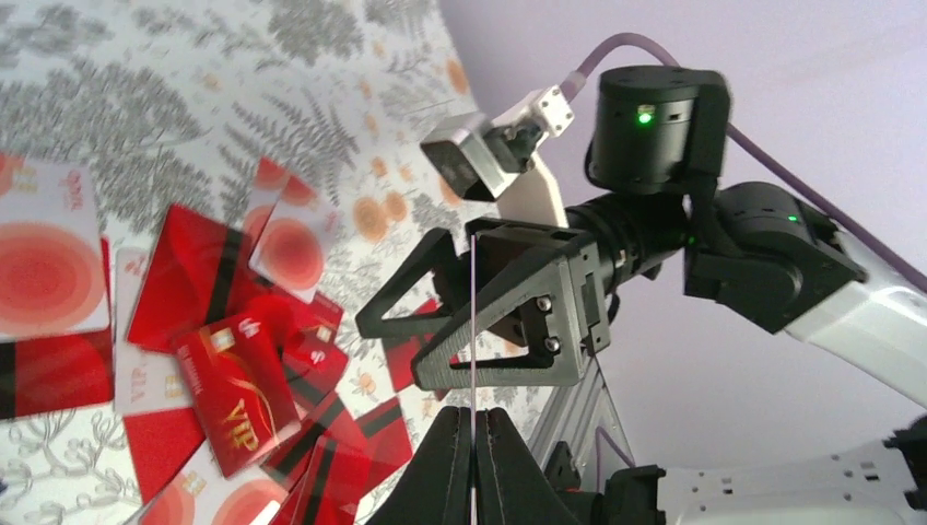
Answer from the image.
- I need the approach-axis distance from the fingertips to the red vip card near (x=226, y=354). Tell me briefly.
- 15.6 cm in the pointing direction.
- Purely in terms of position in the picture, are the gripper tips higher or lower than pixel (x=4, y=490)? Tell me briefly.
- In the picture, the gripper tips appear higher than pixel (x=4, y=490).
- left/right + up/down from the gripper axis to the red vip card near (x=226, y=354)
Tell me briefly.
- Go 14.6 cm left and 9.7 cm down.
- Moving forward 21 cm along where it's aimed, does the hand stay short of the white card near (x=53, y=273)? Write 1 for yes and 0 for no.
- 0
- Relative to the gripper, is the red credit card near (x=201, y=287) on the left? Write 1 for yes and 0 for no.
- 1
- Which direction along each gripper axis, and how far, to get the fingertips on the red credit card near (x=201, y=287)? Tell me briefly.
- It's 16.0 cm left, 6.0 cm down and 17.2 cm forward.
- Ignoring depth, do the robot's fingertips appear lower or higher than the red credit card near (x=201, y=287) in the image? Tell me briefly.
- The robot's fingertips are lower in the image.
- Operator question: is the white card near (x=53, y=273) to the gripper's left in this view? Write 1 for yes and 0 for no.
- 1
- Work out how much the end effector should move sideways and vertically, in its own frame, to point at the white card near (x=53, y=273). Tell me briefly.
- Move the gripper 20.1 cm left and 2.8 cm down.
